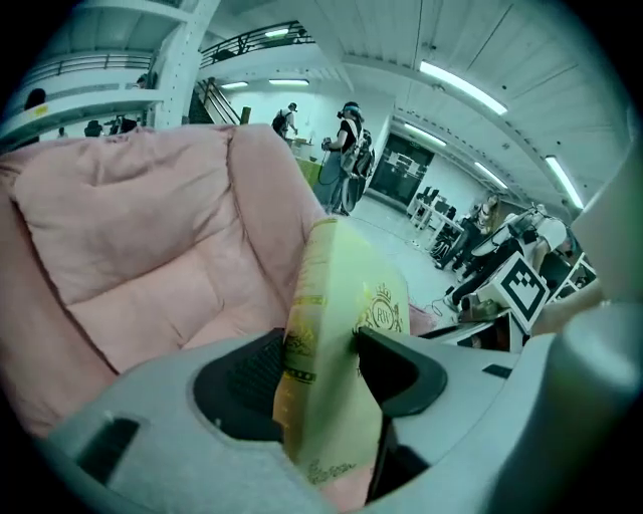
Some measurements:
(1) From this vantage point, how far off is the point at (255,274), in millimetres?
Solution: 330 millimetres
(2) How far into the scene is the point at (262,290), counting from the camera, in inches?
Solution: 13.3 inches
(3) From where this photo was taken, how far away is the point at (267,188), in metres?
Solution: 0.307 metres
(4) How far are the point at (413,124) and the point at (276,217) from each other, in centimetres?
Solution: 531.0 centimetres
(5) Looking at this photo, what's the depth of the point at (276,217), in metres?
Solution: 0.327 metres
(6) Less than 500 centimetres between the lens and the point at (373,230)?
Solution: yep
